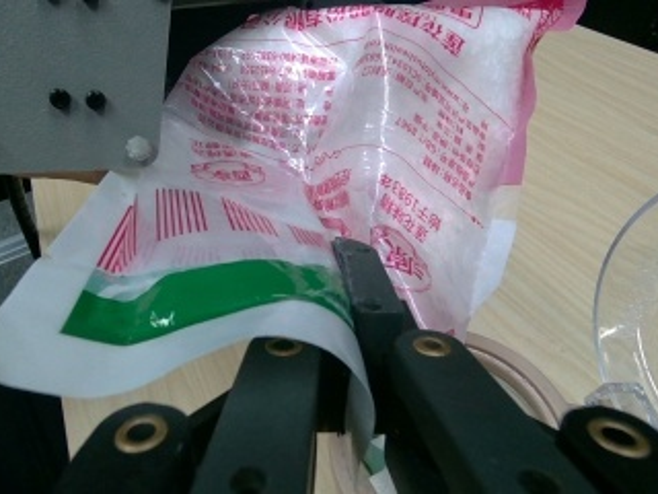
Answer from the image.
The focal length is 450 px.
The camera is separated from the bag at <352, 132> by 0.149 m.
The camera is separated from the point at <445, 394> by 0.063 m.
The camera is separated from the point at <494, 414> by 0.060 m.
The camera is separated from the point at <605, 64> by 0.460 m.
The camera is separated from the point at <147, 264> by 0.086 m.
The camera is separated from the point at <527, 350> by 0.262 m.
